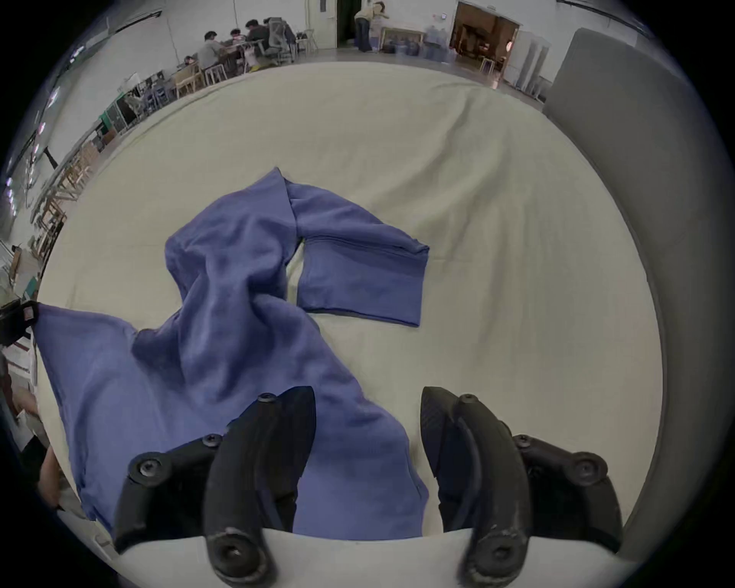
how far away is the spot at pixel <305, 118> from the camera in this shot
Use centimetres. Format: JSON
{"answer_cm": 25.7}
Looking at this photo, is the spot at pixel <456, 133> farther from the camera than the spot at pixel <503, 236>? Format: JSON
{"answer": true}
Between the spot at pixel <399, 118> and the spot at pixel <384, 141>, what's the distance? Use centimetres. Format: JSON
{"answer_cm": 8.0}
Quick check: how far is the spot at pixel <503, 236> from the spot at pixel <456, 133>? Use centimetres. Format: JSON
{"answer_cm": 19.4}
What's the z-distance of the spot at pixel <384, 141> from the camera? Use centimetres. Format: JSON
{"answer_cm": 22.4}
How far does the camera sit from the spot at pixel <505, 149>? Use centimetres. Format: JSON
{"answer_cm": 24.3}
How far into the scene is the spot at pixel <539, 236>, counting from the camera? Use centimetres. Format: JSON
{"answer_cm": 17.8}
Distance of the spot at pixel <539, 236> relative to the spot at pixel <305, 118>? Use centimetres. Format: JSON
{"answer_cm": 36.0}
